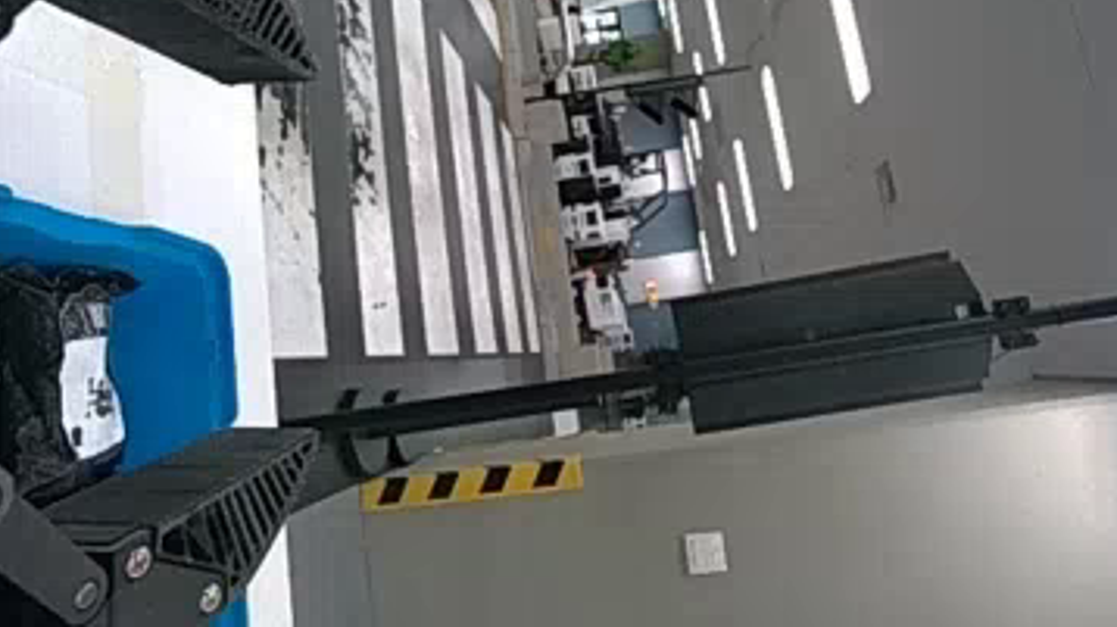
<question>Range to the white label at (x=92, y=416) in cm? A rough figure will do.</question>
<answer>~37 cm</answer>
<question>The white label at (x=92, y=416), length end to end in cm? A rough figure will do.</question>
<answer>~6 cm</answer>
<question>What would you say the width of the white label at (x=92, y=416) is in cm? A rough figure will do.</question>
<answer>~3 cm</answer>
